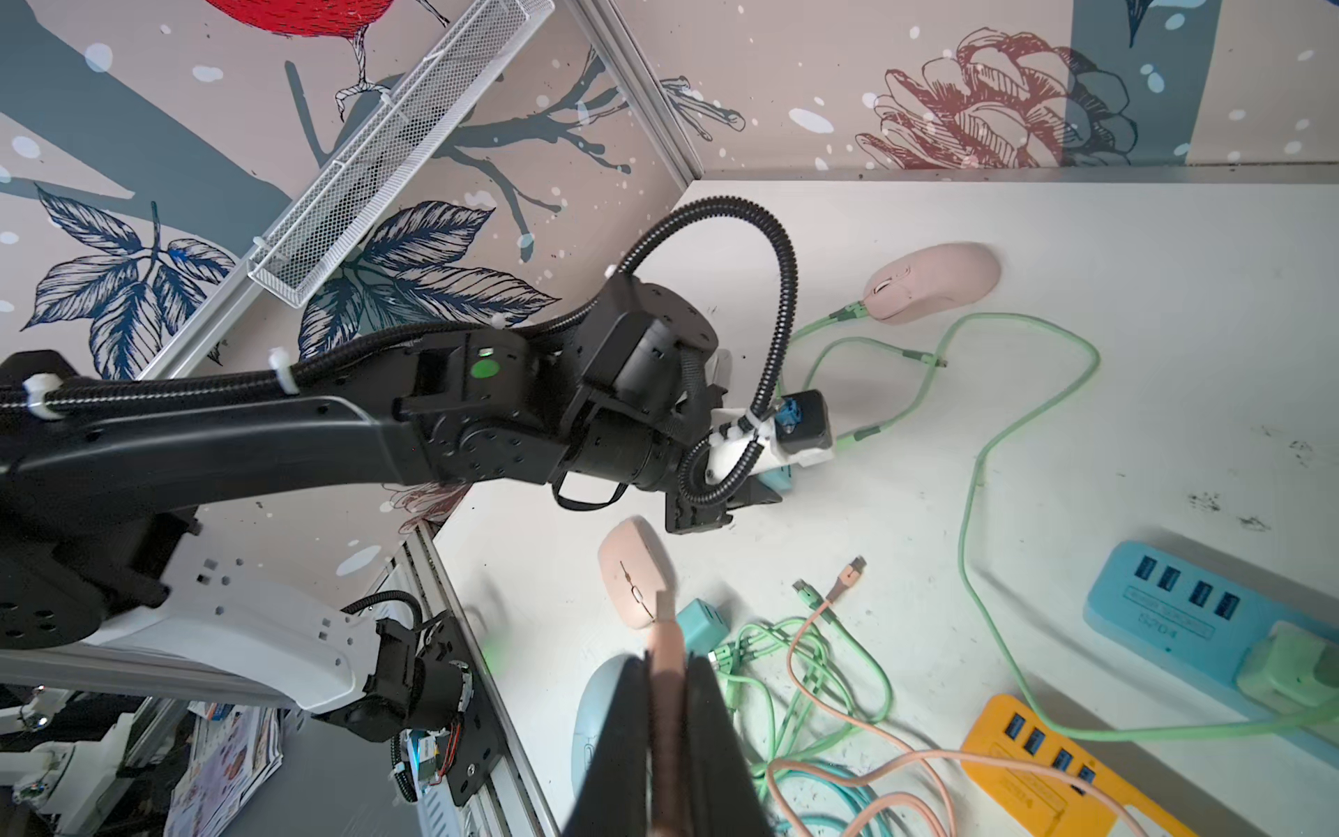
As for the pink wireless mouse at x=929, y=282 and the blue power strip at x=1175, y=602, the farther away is the pink wireless mouse.
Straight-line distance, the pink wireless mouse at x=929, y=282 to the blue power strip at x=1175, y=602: 27 centimetres.
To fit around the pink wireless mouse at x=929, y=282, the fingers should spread 6 centimetres.
